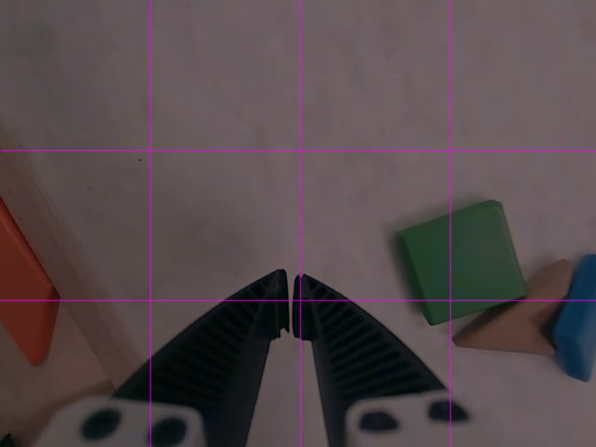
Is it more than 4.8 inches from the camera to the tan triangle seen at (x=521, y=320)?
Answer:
Yep.
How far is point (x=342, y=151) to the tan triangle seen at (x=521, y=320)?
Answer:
~3.6 inches.
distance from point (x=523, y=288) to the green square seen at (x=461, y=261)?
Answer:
~1.0 inches.
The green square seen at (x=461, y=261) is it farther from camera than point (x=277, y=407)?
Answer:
Nope.
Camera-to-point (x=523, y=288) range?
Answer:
~6.1 inches.
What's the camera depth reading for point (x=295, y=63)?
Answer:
~6.0 inches.
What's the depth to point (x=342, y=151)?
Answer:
~6.2 inches.
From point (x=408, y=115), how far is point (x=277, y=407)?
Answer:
~5.1 inches.
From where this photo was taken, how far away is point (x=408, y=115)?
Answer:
~6.0 inches.
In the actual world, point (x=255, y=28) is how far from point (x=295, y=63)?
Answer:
~0.7 inches.
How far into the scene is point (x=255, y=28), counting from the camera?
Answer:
~5.9 inches.
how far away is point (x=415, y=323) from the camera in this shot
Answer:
~6.6 inches.
